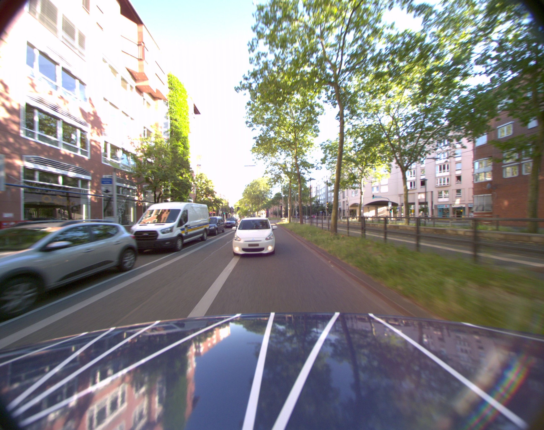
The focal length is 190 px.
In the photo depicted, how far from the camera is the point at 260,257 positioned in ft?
22.8

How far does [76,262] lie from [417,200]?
2176 inches

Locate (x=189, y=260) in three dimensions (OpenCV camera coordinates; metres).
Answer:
(-3.30, 1.70, 7.57)

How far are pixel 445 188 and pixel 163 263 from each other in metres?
52.8

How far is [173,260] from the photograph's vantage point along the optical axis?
7629 millimetres

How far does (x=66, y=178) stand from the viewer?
14.2m

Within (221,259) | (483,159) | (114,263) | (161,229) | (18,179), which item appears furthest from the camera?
(483,159)

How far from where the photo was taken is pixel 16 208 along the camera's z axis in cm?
1006

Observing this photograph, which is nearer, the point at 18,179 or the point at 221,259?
the point at 221,259

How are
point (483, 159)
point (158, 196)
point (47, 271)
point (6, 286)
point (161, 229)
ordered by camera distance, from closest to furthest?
point (6, 286)
point (47, 271)
point (161, 229)
point (158, 196)
point (483, 159)

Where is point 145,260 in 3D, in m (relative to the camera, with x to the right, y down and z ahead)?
(-5.21, 1.76, 7.80)

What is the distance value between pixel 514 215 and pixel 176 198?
130 feet

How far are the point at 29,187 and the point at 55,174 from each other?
8.71ft

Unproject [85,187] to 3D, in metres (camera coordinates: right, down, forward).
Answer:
(-13.98, -2.20, 14.22)

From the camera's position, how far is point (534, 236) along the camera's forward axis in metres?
9.34

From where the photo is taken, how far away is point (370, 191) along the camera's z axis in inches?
2109

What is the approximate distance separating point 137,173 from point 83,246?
18.4 m

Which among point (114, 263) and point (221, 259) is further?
point (221, 259)

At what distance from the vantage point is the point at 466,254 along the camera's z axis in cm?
559

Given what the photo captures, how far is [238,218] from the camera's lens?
33.3 meters

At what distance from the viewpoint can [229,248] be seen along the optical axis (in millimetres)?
10003

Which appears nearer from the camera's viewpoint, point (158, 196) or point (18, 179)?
point (18, 179)

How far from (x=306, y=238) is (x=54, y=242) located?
386 inches
